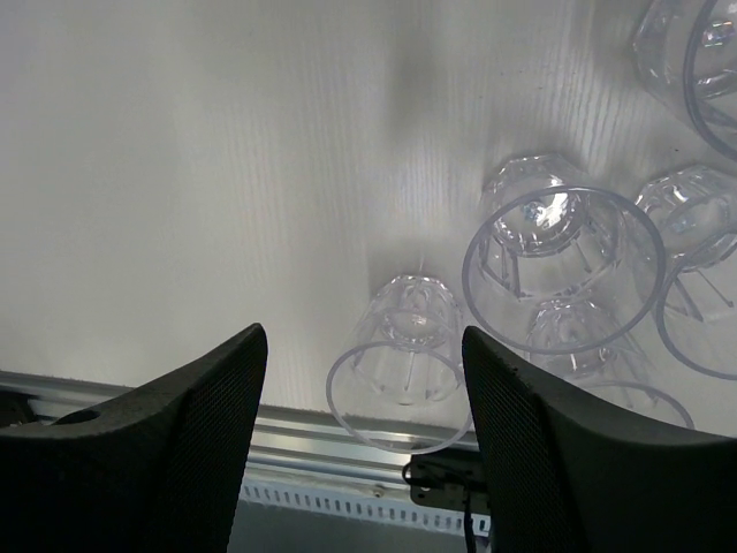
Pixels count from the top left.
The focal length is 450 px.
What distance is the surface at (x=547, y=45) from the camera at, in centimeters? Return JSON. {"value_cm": 23}
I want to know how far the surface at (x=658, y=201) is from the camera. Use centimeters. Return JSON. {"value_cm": 25}
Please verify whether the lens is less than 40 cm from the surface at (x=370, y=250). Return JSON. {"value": true}
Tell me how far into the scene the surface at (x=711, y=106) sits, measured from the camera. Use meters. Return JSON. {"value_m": 0.23}
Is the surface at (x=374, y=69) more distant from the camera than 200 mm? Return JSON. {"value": true}
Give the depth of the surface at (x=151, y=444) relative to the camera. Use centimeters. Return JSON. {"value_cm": 7}
